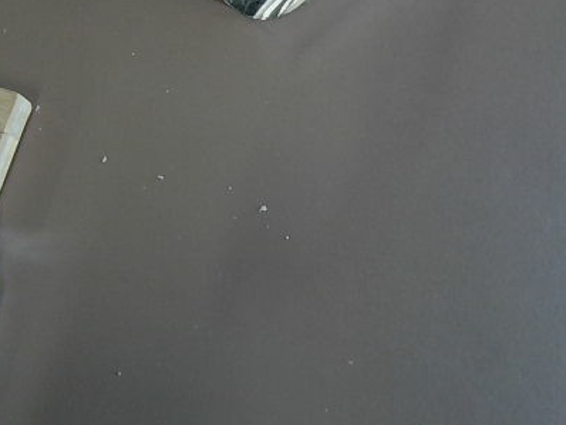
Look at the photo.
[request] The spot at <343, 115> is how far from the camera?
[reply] 321 millimeters
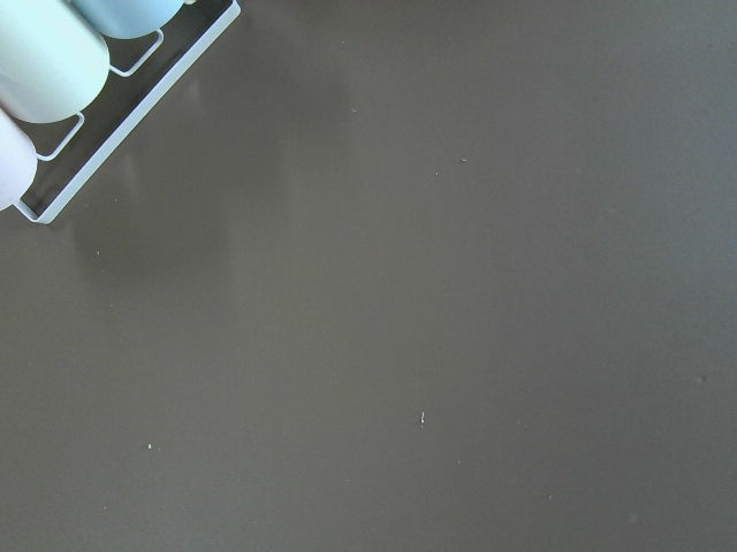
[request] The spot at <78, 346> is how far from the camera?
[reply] 411 millimeters
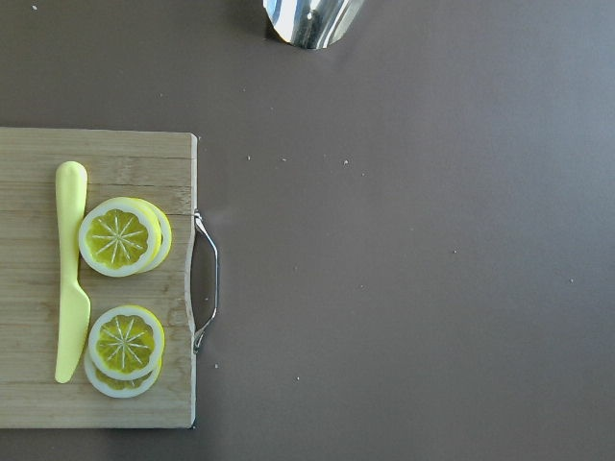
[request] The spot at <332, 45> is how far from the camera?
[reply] 370 millimeters
